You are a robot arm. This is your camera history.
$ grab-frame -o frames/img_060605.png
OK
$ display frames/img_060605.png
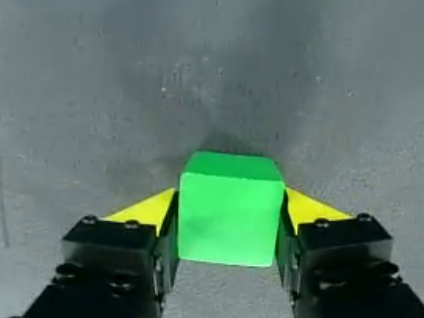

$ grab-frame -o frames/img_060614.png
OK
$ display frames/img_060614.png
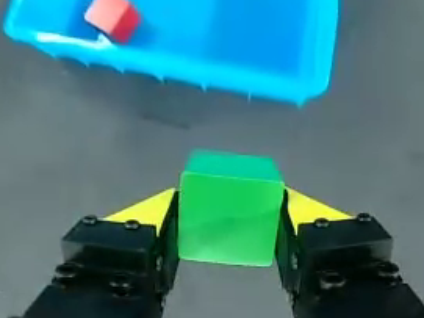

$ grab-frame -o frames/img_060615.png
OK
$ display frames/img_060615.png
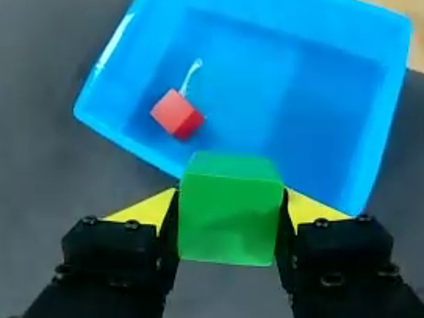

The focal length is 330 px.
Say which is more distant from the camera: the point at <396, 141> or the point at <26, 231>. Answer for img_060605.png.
I think the point at <26, 231>.
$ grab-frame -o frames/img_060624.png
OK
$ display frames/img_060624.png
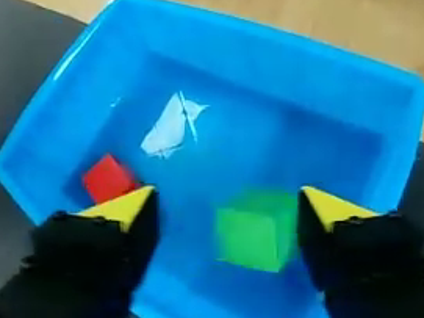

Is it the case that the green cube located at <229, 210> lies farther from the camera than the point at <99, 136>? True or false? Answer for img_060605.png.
False
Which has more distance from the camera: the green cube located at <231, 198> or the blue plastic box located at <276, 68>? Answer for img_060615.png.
The blue plastic box is the farther one.
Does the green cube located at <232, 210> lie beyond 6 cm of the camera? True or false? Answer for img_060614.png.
True
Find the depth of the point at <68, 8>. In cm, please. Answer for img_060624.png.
That's 142.7 cm.
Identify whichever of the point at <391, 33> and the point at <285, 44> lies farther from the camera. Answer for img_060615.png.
The point at <285, 44>, by depth.
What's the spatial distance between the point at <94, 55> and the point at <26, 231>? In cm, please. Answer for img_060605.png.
About 8.9 cm.
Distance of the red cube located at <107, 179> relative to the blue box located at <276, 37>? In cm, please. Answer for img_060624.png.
Roughly 14.2 cm.
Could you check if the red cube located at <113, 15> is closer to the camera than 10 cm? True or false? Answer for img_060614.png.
False
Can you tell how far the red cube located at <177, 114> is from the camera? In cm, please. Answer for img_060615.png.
The camera is 27.0 cm from the red cube located at <177, 114>.
